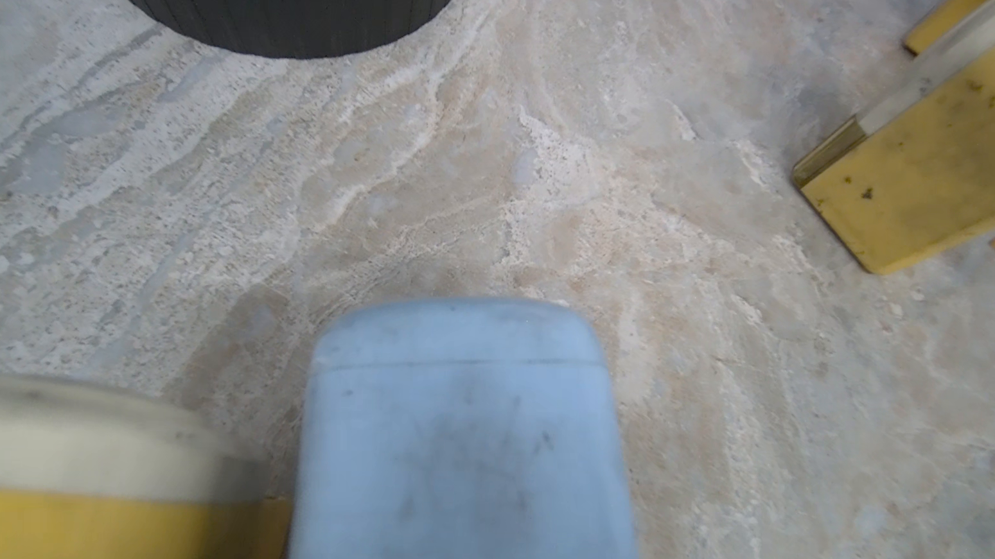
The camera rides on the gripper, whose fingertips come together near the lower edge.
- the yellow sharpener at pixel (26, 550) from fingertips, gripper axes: 2.1 inches left / 1.6 inches up / 1.1 inches back
